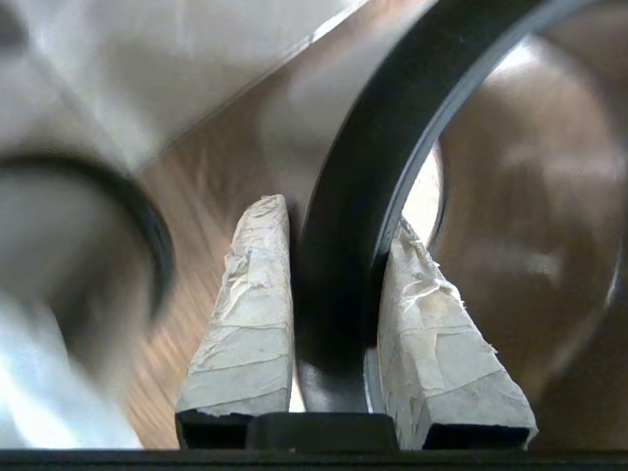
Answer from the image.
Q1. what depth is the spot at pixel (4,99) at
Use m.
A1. 0.370 meters.

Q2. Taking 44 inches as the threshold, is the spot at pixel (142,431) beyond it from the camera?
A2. No.

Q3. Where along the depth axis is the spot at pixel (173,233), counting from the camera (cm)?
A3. 44.2 centimeters.

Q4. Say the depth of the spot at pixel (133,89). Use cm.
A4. 40.0 centimeters.

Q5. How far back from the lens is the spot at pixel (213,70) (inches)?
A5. 16.5 inches.

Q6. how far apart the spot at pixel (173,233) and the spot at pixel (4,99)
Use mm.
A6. 195 millimeters.

